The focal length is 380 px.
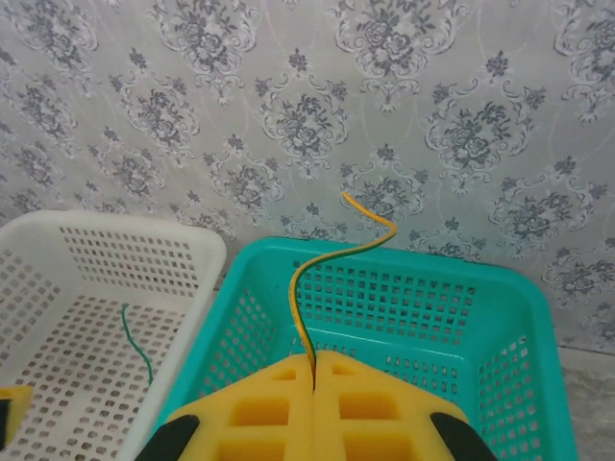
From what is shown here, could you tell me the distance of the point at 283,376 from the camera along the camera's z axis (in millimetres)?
81

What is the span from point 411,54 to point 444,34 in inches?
0.78

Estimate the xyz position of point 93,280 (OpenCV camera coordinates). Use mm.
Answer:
(-262, 61, 454)

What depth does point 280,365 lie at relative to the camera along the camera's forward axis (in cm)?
8.4

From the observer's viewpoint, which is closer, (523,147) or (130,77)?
(523,147)

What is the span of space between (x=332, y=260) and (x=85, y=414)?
0.281m

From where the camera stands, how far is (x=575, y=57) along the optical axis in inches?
7.75

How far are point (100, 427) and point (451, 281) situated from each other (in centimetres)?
35.1

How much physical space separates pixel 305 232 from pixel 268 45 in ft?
0.558

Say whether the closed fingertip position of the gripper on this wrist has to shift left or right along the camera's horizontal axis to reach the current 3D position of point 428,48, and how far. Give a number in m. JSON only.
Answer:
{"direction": "right", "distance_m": 0.066}

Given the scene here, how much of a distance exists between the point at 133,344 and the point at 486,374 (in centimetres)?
35.4

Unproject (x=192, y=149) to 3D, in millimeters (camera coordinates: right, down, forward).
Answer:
(-96, -67, 309)

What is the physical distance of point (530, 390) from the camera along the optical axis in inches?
10.37

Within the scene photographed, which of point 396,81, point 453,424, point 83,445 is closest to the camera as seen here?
point 453,424

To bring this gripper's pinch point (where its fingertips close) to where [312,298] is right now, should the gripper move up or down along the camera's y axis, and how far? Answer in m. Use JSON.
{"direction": "down", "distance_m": 0.032}

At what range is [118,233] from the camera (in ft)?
1.305

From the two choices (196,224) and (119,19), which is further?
(196,224)

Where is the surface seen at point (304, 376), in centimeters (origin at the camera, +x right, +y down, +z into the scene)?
(-0.1, 3.1, 7.8)

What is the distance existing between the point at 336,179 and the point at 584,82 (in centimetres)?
16.4

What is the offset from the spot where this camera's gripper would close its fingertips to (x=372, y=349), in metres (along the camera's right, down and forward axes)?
(0.064, 0.085, 0.289)

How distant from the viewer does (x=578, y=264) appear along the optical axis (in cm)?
30.2

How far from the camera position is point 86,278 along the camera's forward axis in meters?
0.454

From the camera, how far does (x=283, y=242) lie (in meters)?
0.355

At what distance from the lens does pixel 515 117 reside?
0.747ft

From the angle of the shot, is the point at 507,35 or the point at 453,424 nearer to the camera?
the point at 453,424

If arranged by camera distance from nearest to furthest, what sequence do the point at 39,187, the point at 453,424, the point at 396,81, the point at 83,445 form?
the point at 453,424
the point at 396,81
the point at 83,445
the point at 39,187

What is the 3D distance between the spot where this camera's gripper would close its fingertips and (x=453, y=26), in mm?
196
